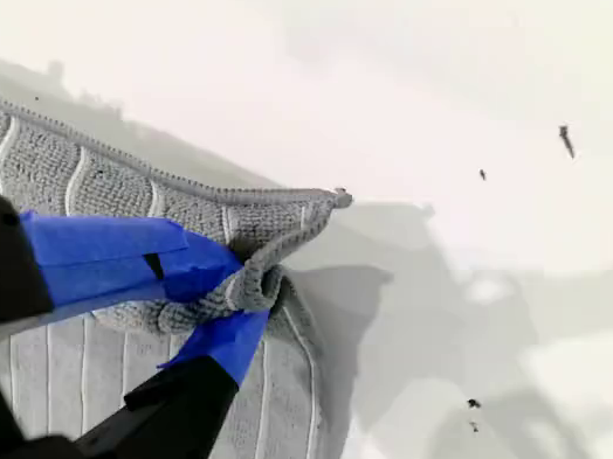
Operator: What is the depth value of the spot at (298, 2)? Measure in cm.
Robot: 16.7 cm
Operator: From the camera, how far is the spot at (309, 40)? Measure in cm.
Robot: 16.8 cm
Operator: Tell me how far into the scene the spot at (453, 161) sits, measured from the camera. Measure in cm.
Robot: 15.8 cm
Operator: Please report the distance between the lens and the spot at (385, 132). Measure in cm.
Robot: 16.4 cm
